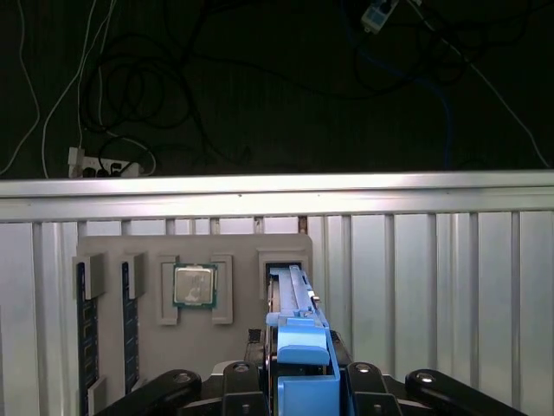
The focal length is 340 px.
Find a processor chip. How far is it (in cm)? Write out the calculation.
Location: (193, 279)
Opposite edges: (173, 285), (214, 286)
Size in pixels = sqrt((214 - 173)^2 + (286 - 285)^2) = 41 px
Physical size ≈ 3.5 cm
Depth = focal length * physical size / size in pixels = 340 * 3.5 / 41 = 29.0 cm
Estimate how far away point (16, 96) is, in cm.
112.2
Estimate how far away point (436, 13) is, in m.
1.132
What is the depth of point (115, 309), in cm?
30.0
